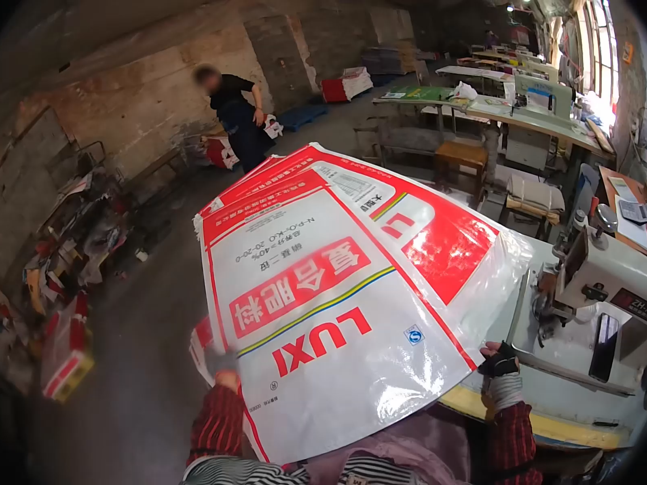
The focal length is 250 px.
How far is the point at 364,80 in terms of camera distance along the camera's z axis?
14.542ft

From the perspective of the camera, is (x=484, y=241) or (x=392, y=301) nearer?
(x=392, y=301)

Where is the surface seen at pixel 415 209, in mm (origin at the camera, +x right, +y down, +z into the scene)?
(279, -98, 716)

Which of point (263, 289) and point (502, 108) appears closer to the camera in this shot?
point (263, 289)

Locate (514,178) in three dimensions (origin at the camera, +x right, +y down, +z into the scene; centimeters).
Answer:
(104.5, -33.9, 102.3)

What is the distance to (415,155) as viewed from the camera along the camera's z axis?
2.178 metres

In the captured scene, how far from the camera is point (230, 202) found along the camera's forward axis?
3.323ft

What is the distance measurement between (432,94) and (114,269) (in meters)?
3.781

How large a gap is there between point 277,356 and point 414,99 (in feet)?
6.470

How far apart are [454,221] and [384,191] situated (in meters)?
0.257

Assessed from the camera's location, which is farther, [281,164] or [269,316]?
[281,164]

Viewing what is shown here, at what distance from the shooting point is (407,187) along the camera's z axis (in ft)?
2.600

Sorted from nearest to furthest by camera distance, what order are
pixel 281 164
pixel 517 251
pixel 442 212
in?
pixel 517 251 → pixel 442 212 → pixel 281 164

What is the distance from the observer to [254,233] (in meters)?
0.786

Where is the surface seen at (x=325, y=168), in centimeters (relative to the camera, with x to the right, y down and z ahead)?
(1.1, -31.4, 102.0)

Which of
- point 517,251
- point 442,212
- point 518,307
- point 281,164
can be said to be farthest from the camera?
point 281,164

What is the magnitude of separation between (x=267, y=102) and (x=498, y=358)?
15.836 feet

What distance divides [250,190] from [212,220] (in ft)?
0.699

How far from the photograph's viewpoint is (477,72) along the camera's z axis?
220.4 cm

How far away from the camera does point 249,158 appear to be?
225.4cm

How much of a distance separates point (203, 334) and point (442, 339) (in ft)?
3.981

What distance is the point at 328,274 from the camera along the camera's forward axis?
2.012ft

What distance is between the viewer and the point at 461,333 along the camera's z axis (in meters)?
0.463
